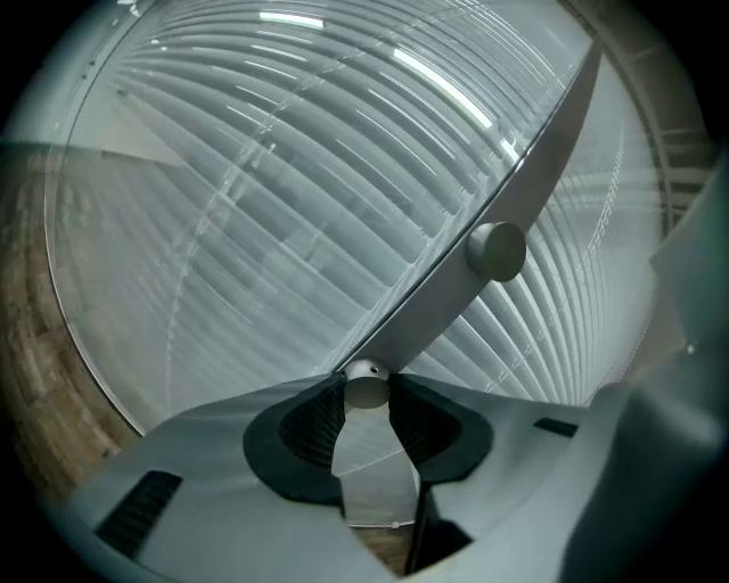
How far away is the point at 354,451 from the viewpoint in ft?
0.64

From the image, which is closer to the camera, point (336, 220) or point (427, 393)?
point (427, 393)

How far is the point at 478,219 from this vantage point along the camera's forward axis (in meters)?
0.08

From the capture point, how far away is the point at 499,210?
7.7 cm

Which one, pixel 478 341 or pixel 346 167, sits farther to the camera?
pixel 478 341

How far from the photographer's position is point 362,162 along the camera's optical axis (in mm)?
98

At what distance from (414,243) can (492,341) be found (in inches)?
5.44

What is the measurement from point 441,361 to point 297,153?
0.21m

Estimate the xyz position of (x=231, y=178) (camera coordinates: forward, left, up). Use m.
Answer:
(0.093, 0.097, 0.082)

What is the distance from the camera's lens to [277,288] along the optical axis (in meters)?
0.12

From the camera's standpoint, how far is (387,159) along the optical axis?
0.10 meters

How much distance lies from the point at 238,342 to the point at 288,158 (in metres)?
0.15

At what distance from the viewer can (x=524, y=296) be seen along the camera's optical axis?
141 mm

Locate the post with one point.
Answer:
(535, 171)

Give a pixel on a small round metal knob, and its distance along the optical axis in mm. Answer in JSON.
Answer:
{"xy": [366, 385], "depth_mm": 89}

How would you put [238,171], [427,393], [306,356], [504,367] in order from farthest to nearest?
1. [504,367]
2. [306,356]
3. [238,171]
4. [427,393]

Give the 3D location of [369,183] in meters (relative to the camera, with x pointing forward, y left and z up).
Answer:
(0.103, -0.003, 0.071)

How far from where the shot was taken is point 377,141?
0.308 feet

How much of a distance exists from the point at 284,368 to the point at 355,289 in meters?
0.10
